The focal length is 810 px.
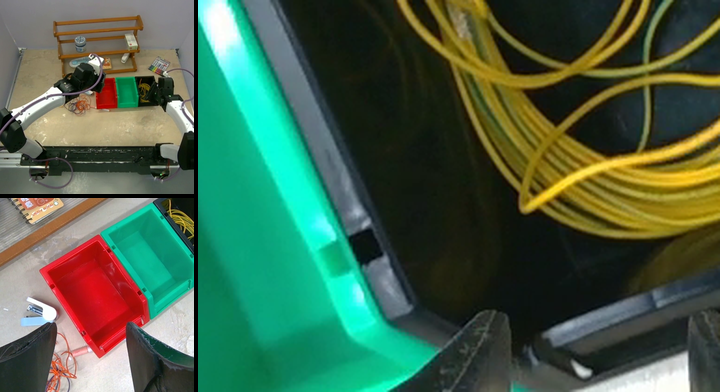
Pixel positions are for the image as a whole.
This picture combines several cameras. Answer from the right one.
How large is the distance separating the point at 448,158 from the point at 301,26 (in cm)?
4.8

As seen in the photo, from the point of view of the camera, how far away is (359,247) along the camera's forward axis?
0.17 metres

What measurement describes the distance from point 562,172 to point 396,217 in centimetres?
5.5

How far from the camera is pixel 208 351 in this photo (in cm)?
27.9

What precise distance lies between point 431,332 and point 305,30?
0.07m

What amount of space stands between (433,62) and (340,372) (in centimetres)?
11.0

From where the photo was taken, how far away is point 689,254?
0.19 meters

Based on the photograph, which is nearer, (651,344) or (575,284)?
(651,344)

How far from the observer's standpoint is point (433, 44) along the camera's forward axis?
20.3cm

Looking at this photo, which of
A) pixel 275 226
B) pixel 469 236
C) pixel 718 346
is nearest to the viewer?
pixel 718 346

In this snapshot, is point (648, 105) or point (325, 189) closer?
point (325, 189)

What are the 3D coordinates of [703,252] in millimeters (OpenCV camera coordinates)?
(58, 13, 187)

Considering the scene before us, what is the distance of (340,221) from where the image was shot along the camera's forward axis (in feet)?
0.57

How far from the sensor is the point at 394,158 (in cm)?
18.5

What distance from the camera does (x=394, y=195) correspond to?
0.587ft

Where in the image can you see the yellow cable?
(680,64)

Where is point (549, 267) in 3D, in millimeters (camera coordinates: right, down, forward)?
(25, 20, 224)

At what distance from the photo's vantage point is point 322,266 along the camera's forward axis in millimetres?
178
